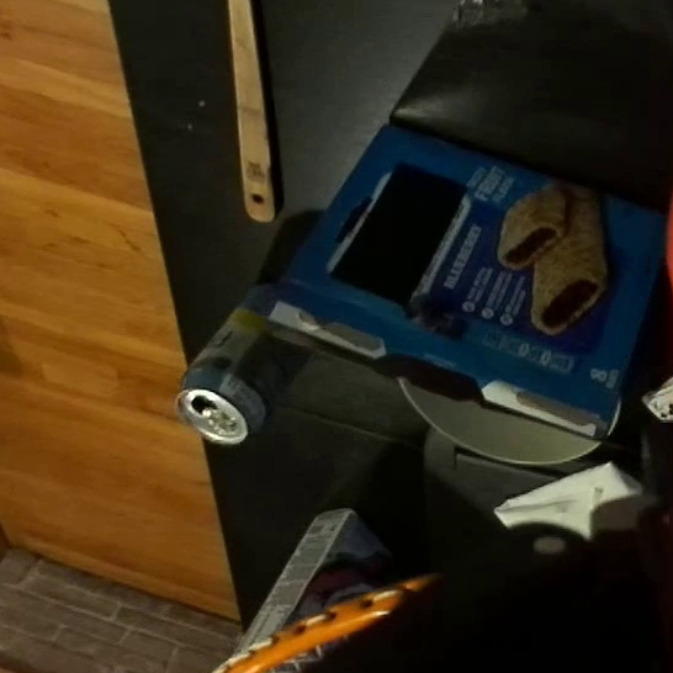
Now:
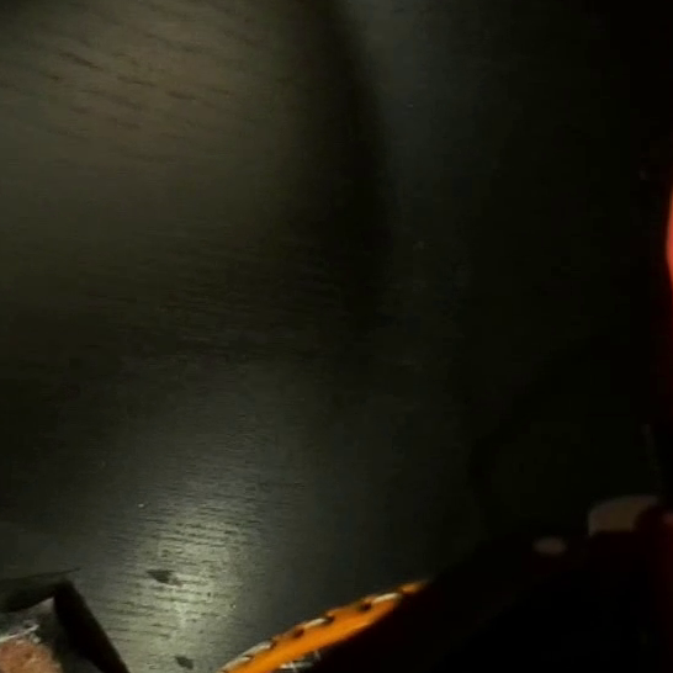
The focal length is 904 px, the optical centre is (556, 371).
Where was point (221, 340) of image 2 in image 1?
out of view
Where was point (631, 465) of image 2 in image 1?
out of view
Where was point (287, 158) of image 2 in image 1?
out of view
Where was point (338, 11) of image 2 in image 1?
out of view
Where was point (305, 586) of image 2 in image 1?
out of view
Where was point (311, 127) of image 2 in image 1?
out of view
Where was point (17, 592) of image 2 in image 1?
out of view
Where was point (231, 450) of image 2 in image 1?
out of view
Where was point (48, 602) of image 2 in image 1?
out of view
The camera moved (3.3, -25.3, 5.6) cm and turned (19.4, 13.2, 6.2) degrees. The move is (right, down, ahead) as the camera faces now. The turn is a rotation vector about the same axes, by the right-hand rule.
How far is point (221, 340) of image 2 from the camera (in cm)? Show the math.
Same point in image 1: out of view, so can't triangulate
Depth by eye ≈ 37.0 cm
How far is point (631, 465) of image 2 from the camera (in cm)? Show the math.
Same point in image 1: out of view, so can't triangulate
Depth by eye ≈ 38.9 cm
